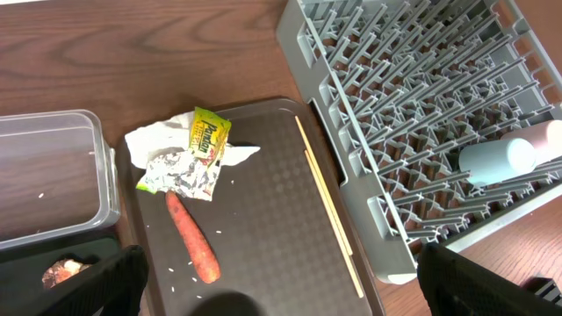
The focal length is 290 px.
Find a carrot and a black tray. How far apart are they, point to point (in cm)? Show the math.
Carrot: at (205, 263), depth ≈ 36.3 cm
Black tray: at (276, 248), depth ≈ 41.6 cm
Gap in the image plane ≈ 8.8 cm
Depth gap = 41.6 − 36.3 = 5.3 cm
Straight-line distance = √(gap in the image plane² + depth gap²) = √(8.8² + 5.3²) = 10.3 cm
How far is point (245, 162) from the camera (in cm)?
44.0
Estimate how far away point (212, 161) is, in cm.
37.9
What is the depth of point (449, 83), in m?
0.58
